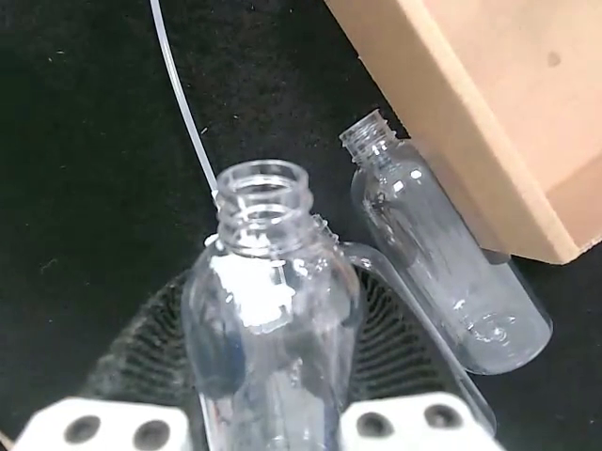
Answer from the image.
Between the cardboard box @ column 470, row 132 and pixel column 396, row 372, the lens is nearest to pixel column 396, row 372.
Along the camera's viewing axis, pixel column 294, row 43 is 183 mm out.
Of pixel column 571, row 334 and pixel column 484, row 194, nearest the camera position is pixel column 484, row 194.
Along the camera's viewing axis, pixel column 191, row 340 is 104 mm out.
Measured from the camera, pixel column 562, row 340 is 205 mm away.
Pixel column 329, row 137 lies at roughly 186 mm from the camera.
